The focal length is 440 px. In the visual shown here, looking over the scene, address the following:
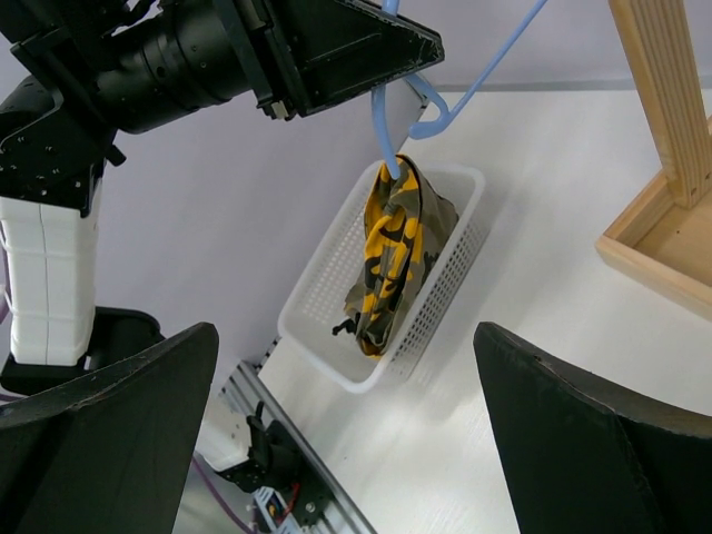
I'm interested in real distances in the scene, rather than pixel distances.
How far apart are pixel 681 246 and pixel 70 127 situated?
0.569 metres

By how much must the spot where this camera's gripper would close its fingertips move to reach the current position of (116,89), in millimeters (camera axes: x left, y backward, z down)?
(141, -112, -130)

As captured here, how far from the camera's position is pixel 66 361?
1.250 feet

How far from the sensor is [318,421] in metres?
0.713

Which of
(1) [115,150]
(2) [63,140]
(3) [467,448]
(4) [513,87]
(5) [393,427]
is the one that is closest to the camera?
(2) [63,140]

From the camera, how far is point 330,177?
0.922 meters

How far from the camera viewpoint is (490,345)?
136 mm

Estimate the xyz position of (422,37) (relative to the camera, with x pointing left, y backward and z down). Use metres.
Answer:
(-0.036, -0.237, -0.128)

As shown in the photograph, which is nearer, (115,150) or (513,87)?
(115,150)

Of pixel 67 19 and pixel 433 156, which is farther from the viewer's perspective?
pixel 433 156

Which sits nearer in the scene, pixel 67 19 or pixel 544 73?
pixel 67 19

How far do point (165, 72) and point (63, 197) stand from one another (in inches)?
4.70

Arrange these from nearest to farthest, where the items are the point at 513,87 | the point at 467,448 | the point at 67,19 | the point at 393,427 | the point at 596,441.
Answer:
1. the point at 596,441
2. the point at 67,19
3. the point at 467,448
4. the point at 393,427
5. the point at 513,87

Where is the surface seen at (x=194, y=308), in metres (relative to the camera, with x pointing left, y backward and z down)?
(0.315, -0.846, 0.074)

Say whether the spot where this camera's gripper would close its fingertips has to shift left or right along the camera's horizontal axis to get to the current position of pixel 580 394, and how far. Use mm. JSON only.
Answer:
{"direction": "right", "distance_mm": 48}

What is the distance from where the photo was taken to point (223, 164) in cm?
79.2

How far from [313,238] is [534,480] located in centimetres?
86.0

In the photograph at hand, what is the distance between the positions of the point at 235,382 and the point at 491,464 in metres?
0.582

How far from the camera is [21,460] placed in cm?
6.2

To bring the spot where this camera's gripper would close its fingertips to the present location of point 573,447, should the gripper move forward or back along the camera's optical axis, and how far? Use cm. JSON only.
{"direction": "back", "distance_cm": 6.4}

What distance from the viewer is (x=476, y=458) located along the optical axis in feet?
1.690

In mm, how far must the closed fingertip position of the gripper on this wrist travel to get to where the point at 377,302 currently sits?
390

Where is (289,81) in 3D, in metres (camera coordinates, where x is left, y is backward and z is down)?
(0.037, -0.243, -0.106)

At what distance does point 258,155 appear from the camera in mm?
824

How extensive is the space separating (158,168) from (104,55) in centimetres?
52.3

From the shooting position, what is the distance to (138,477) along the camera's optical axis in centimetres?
9.5

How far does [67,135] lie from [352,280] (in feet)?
1.782
